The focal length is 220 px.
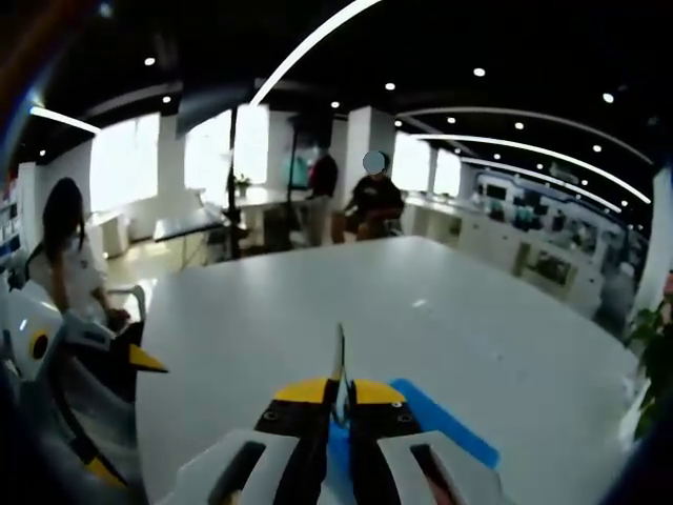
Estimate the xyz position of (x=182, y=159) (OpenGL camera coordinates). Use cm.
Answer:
(-275.5, 190.3, -285.0)

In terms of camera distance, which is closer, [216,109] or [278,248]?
[216,109]

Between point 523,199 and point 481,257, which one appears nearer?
point 481,257

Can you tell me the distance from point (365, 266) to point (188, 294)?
0.519 meters

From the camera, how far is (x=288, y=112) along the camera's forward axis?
3398 mm

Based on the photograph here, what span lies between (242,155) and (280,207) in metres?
2.278

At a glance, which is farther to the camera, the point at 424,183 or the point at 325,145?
the point at 424,183

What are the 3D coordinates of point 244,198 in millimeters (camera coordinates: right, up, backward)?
(-1089, 796, -2307)

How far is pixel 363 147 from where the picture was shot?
10.972 ft

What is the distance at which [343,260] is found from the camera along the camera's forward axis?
72.9cm

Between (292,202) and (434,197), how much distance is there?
11.719 feet

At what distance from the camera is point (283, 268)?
0.636m

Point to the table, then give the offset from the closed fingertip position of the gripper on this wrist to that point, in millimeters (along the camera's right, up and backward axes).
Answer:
(358,305), offset (37, -23, -366)

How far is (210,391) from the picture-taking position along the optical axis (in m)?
0.242

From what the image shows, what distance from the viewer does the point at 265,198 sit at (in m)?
2.245

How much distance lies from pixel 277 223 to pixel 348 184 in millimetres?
1923

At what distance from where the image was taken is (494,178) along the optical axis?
4003mm

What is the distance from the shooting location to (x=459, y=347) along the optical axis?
370 millimetres
